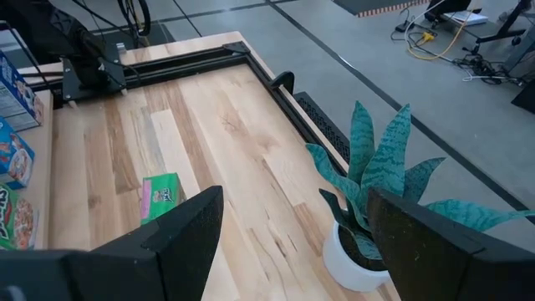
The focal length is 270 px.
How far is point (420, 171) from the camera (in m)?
0.307
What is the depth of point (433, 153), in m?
1.663
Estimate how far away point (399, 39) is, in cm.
261.8
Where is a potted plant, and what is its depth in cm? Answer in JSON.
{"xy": [352, 255], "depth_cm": 34.6}
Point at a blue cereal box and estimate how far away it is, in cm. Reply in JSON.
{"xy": [17, 155], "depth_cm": 39.1}
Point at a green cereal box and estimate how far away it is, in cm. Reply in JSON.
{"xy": [164, 196], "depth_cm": 31.3}
